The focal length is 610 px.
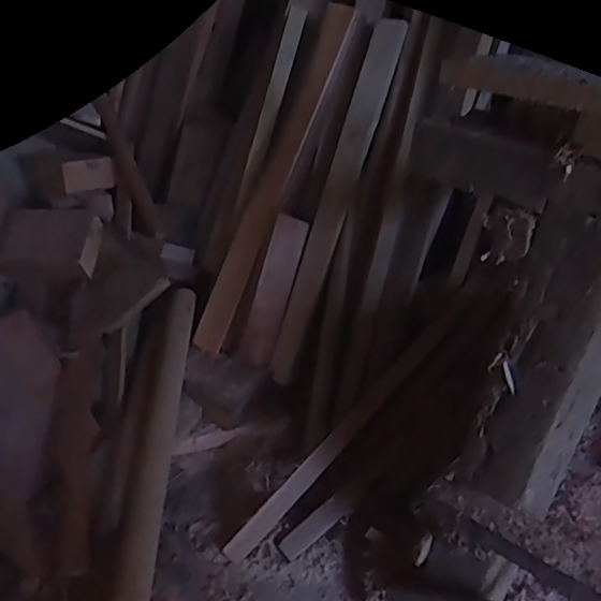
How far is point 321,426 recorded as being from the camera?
3.337 ft

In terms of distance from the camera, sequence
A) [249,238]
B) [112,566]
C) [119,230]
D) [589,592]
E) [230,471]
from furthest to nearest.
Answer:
[119,230] > [249,238] > [230,471] > [112,566] > [589,592]

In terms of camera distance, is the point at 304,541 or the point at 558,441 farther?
the point at 304,541

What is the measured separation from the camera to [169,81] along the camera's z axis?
1.269 metres

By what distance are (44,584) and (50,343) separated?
0.377 meters

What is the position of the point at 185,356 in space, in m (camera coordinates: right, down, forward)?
(-0.198, 0.097, 1.046)

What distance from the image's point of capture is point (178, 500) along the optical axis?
0.936 meters

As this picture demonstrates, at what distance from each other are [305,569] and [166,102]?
0.941m

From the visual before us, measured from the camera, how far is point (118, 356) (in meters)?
1.048

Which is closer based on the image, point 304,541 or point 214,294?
point 304,541

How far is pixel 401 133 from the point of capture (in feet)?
3.234

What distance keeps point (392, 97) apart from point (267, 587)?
30.31 inches

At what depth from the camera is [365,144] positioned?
1024 mm

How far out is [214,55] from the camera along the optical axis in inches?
49.88

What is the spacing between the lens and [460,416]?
34.65 inches

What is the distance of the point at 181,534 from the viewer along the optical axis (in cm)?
88.3

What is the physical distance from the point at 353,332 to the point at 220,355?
0.816 ft

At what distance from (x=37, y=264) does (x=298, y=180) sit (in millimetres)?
496

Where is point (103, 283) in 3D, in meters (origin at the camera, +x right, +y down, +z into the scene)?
(-0.345, -0.029, 1.065)

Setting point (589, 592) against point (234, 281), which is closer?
point (589, 592)

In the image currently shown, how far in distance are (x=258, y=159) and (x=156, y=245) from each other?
0.829 ft

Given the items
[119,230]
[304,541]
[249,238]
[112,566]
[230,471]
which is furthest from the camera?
[119,230]

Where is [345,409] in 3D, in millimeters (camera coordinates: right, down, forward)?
(76, 187, 1044)
